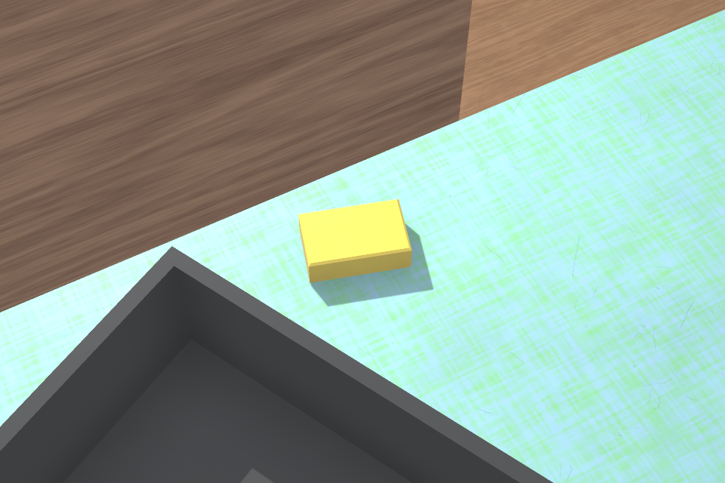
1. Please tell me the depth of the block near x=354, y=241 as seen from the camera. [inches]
25.5 inches.
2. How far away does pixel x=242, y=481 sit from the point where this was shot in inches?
23.1 inches.
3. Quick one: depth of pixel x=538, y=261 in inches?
26.2 inches.
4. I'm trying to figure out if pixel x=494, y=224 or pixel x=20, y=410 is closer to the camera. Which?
Pixel x=20, y=410.
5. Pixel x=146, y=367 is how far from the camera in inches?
23.7 inches.
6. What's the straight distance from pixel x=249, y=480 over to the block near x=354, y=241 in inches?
5.6 inches.
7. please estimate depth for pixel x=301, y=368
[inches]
22.4 inches.
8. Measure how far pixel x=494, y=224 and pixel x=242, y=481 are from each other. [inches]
8.2 inches.
